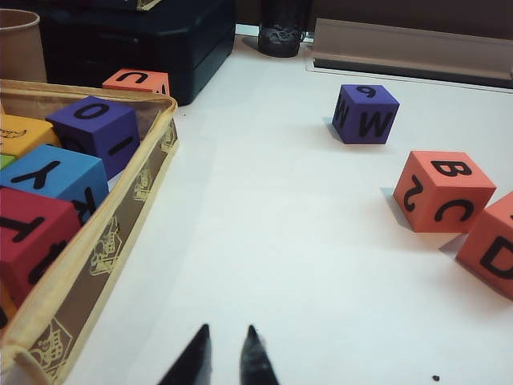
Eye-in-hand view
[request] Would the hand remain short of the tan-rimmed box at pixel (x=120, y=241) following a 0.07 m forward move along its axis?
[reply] Yes.
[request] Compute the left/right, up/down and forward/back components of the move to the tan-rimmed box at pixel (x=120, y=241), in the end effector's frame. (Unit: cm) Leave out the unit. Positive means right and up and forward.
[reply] [-9.1, -7.2, 13.9]
